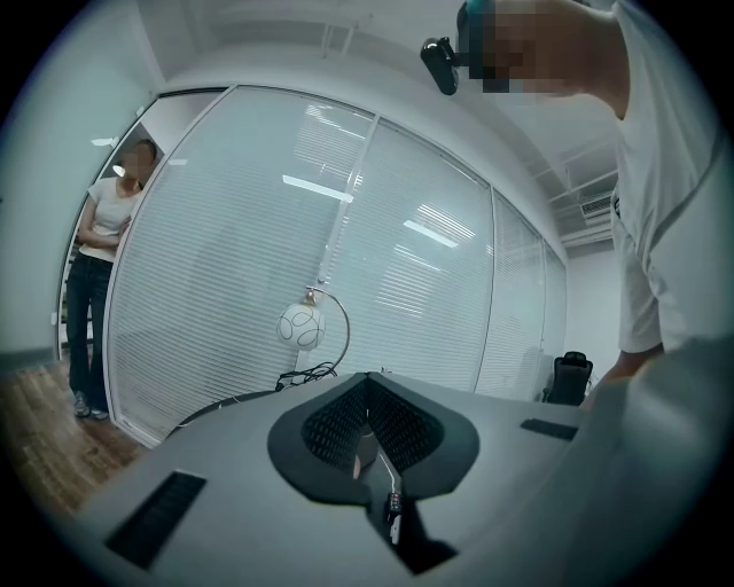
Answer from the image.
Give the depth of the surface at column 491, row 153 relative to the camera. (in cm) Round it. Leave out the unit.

127

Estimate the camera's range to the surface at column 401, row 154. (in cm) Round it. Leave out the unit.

91

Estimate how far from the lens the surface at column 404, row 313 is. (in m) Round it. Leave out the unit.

0.83

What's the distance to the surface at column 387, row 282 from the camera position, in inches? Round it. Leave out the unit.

32

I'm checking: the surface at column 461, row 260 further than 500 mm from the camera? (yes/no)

Yes.

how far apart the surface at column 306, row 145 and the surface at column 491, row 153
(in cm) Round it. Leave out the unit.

182

